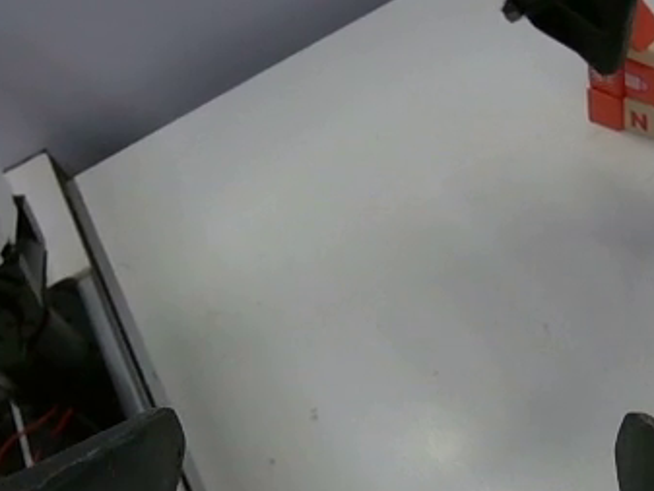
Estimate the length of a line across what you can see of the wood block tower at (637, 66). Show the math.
True span ≈ 8.9 cm
Edge pixels: (630, 129), (644, 4)
Apparent span = sqrt((644 - 630)^2 + (129 - 4)^2) = 126 px
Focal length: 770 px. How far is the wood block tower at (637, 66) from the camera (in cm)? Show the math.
Distance from the camera = focal length * true span / apparent span = 770 * 8.9 / 126 = 54.4 cm
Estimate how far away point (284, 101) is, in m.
0.709
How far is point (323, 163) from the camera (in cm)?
64.1
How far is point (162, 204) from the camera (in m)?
0.662
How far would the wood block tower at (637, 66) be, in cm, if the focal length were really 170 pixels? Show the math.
Distance from the camera = focal length * true span / apparent span = 170 * 8.9 / 126 = 12.0 cm
